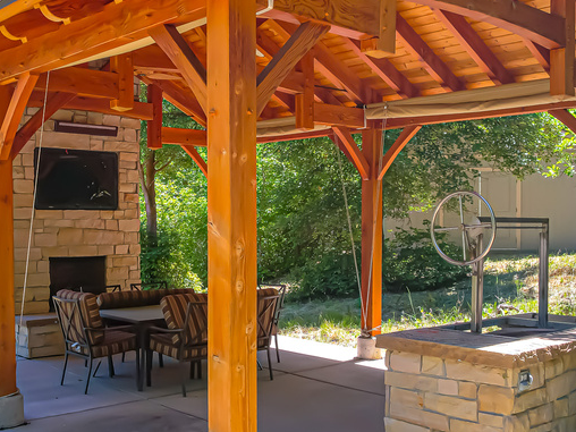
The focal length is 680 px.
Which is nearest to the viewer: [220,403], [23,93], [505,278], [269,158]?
[220,403]

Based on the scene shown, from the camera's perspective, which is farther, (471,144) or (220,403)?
(471,144)

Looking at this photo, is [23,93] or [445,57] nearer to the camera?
[23,93]

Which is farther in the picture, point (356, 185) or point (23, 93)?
point (356, 185)

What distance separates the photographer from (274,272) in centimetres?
1431

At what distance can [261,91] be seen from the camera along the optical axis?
312 cm

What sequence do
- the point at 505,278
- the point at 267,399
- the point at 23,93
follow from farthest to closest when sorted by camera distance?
the point at 505,278 → the point at 267,399 → the point at 23,93

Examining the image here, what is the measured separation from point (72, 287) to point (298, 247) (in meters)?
6.55

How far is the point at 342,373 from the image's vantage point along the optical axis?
6.80 meters

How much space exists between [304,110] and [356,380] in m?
2.65

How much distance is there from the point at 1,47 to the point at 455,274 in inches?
365

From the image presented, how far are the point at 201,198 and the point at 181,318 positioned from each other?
9.62 metres

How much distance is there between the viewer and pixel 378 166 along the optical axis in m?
7.50

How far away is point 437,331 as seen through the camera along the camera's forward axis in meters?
4.14

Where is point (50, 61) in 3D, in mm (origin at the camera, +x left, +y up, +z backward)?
(1563, 1012, -4413)

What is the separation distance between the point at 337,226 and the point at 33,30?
27.4ft

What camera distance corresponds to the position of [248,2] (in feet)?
9.96

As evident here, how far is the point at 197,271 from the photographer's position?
566 inches

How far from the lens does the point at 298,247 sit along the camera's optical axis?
14038mm

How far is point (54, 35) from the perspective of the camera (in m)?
4.41

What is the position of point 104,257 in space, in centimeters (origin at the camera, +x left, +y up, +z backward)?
(233, -53, -845)

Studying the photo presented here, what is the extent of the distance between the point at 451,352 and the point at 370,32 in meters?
1.74

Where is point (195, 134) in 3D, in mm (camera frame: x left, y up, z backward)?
(1162, 1015, -8472)
